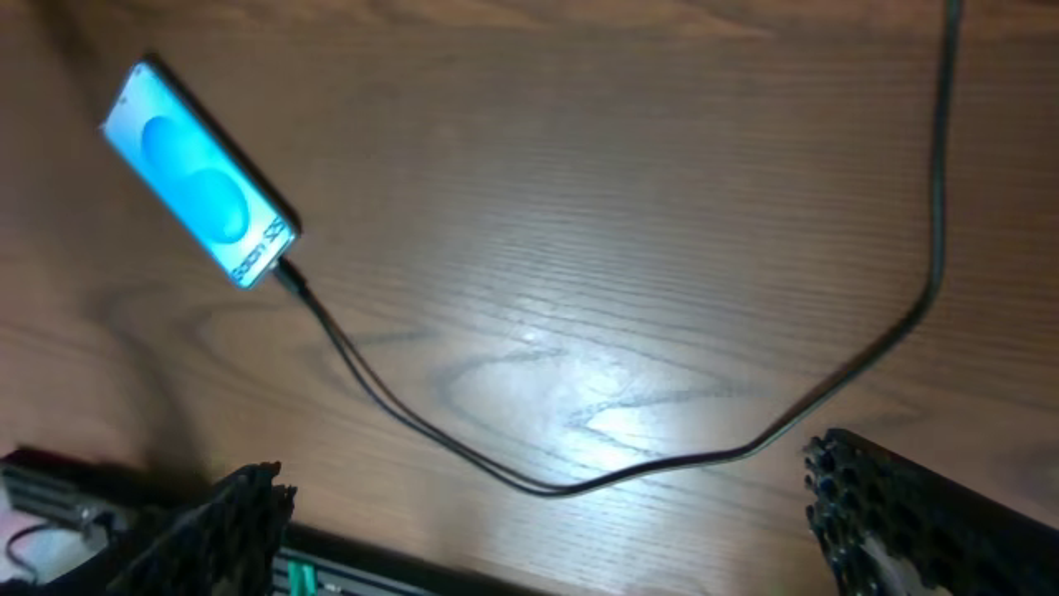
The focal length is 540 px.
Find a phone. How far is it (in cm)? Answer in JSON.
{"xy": [189, 163], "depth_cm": 34.3}
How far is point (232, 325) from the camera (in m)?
0.392
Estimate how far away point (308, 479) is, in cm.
42.3
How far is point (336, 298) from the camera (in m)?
0.358
